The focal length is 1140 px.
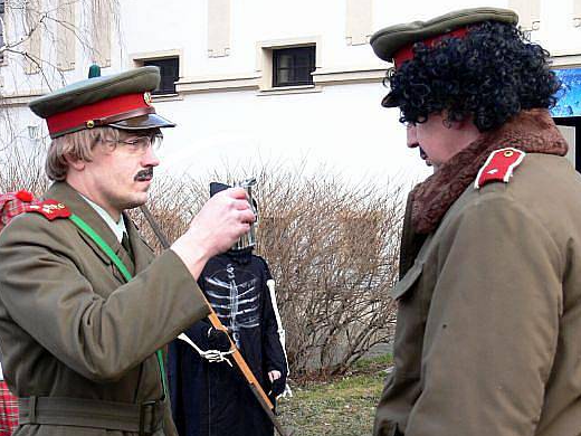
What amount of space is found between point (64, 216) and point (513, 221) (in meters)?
1.26

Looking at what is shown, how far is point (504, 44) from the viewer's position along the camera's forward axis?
2.34 meters

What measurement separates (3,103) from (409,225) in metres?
20.4

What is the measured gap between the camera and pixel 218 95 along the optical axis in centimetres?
2068

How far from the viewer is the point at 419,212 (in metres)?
2.37

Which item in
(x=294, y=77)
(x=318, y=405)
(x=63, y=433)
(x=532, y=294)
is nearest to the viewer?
(x=532, y=294)

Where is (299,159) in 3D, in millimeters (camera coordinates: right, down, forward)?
(162, -1008, 19606)

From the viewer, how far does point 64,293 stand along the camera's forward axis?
2608 millimetres

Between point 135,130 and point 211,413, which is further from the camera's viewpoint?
point 211,413

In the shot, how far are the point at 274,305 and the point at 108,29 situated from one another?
15.3 m

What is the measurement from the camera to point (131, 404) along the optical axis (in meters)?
2.83

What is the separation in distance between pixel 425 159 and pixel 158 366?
95cm

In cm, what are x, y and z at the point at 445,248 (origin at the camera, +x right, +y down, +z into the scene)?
(30, 6, 218)

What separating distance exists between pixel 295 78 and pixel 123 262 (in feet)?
56.9

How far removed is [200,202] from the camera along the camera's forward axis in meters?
14.1

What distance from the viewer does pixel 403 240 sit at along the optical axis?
2473 millimetres

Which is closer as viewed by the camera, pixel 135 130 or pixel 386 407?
pixel 386 407

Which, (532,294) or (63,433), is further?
(63,433)

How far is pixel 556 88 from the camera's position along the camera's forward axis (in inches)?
95.8

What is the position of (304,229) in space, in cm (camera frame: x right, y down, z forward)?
(16, 13, 1279)

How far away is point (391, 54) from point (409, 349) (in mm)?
660

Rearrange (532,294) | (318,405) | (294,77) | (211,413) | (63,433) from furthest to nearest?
(294,77) > (318,405) > (211,413) > (63,433) > (532,294)

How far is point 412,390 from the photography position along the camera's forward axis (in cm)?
233
